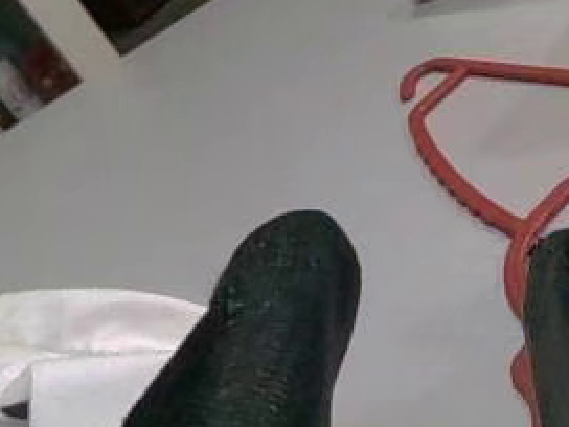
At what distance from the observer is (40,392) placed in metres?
0.313

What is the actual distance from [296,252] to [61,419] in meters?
0.239

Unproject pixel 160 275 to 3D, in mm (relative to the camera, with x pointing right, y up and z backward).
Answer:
(-57, -29, -402)

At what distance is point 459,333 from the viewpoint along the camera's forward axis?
0.258 metres

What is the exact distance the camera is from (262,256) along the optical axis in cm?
8.8

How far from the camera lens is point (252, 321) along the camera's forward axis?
7.6 centimetres

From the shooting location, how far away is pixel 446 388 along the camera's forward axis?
0.799ft

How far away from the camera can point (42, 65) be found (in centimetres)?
116.1

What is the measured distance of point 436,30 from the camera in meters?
0.444

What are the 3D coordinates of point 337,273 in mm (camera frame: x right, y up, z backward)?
(6, -6, -92)

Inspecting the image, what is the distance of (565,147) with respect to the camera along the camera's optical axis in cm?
29.9

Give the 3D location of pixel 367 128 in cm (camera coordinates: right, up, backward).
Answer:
(4.0, 4.0, -40.1)

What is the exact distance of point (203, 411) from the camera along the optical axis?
6.6 cm
